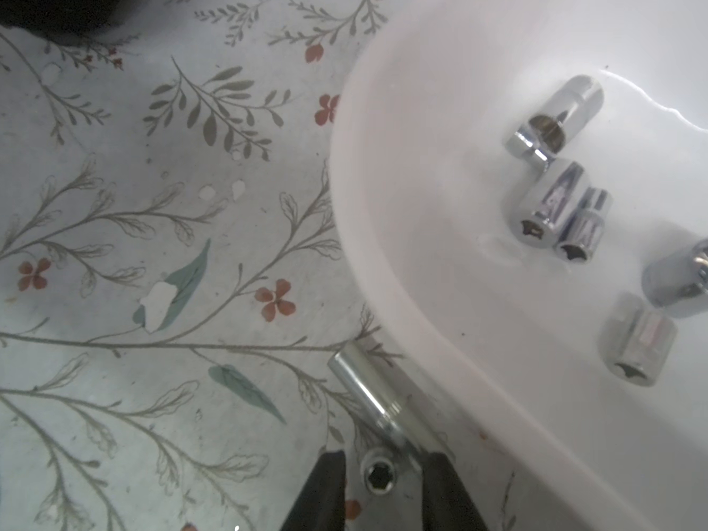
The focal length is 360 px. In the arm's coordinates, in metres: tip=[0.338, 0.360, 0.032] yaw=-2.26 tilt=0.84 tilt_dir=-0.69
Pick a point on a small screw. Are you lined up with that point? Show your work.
Small screw: pixel (380, 478)
Spot straight below the gripper: (382, 467)
Offset right in the image ≈ 0.000 m
Offset up in the image ≈ -0.003 m
Image right, in the arm's axes = (cos(yaw), sin(yaw)) = (cos(-2.26), sin(-2.26)) = (-0.636, -0.772)
Image up, in the arm's axes = (-sin(yaw), cos(yaw)) = (0.772, -0.636)
Move = offset right * image right + offset up * image up = 0.000 * (-0.636, -0.772) + (-0.003) * (0.772, -0.636) = (-0.002, 0.002) m
New position = tip + move = (0.338, 0.360) + (-0.002, 0.002) = (0.336, 0.362) m
Distance to move = sqrt((-0.002)^2 + 0.002^2) = 0.003 m
Lined up (within 0.02 m)? 0.003 < 0.02, so yes
